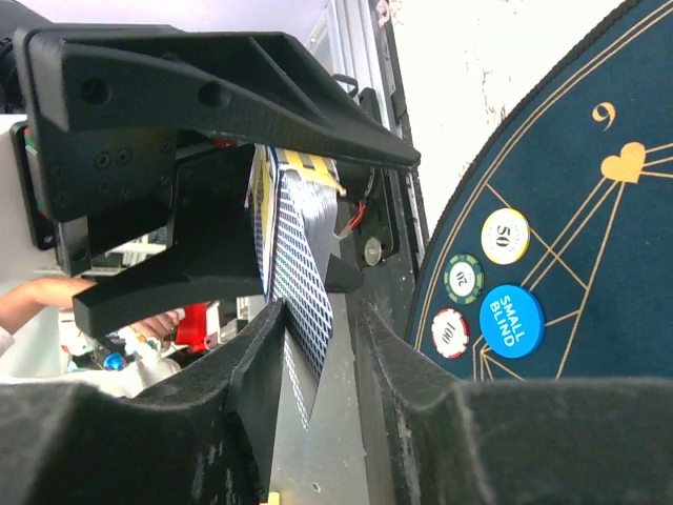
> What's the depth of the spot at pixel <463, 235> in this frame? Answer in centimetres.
Somewhere near 33.6 centimetres.
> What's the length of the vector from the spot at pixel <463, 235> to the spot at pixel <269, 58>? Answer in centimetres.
My estimate is 22.9 centimetres.
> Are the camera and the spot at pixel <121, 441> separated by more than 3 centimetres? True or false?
True.
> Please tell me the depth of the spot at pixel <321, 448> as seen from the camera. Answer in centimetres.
Approximately 53.6 centimetres.
